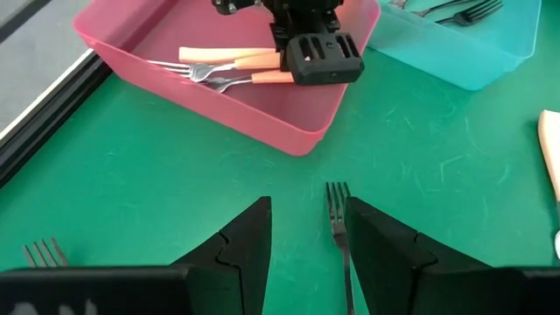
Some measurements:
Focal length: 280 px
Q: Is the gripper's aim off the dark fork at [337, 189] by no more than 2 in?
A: nope
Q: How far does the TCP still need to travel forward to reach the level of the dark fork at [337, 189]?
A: About 16.0 cm along the axis.
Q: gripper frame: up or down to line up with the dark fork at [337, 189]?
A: Go down.
